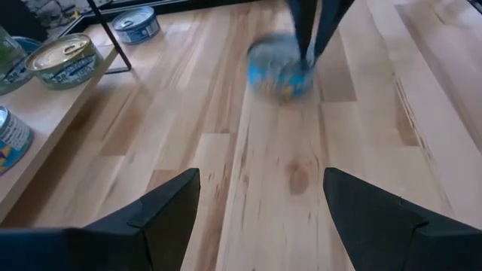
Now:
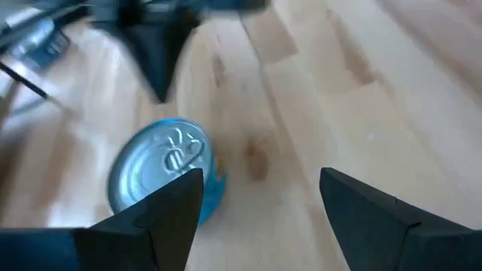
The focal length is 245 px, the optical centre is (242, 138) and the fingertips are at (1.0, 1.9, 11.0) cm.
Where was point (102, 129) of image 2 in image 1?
[173, 109]
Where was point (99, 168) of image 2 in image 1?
[162, 140]
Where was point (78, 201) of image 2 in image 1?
[140, 163]
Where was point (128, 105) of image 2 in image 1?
[199, 96]
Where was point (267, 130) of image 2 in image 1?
[313, 155]
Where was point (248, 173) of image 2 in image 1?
[288, 186]
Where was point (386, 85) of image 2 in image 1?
[427, 152]
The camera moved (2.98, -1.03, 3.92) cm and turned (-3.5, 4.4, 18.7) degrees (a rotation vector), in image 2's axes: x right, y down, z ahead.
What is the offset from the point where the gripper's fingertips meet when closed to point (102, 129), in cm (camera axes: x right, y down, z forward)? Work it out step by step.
Same point in image 1: (173, 109)
Lens distortion: small
Corrected for the turn = (173, 109) rotated by (3.5, -4.4, -18.7) degrees = (144, 121)
Shift in x = 144 - 102 = 42 px
Pixels from centre = 144 - 242 = -98 px
Depth = (focal length * move right - pixels from centre * move ahead) / shift = (245 * 2.98 - (-98) * 3.92) / 42 = (730.1 - (-384.16)) / 42 = 1114.26 / 42 = 26.5 cm
Right of the camera = (x - centre x) * depth / focal length = (102 - 242) * 26.5 / 245 = -15.1 cm
Down from the camera = (y - centre y) * depth / focal length = (129 - 138) * 26.5 / 245 = -1.0 cm
From the fingertips = (right, down, depth) - fingertips = (-15.1, -1.0, 26.5) - (1.0, 1.9, 11.0) = (-16.1, -2.9, 15.5) cm
If I closed now, would that point be between the fingertips? no
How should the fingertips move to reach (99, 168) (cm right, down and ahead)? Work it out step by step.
Same point in image 1: (162, 140)
Lens distortion: small
Corrected for the turn = (162, 140) rotated by (3.5, -4.4, -18.7) degrees = (144, 154)
Shift in x = 144 - 99 = 45 px
Pixels from centre = 144 - 242 = -98 px
Depth = (focal length * move right - pixels from centre * move ahead) / shift = (245 * 2.98 - (-98) * 3.92) / 45 = (730.1 - (-384.16)) / 45 = 1114.26 / 45 = 24.8 cm
Right of the camera: about -14.7 cm
Down from the camera: about 3.1 cm
From the fingertips = (right, down, depth) - fingertips = (-14.7, 3.1, 24.8) - (1.0, 1.9, 11.0) = (-15.7, 1.2, 13.8) cm
If I closed now, would that point be between the fingertips? no
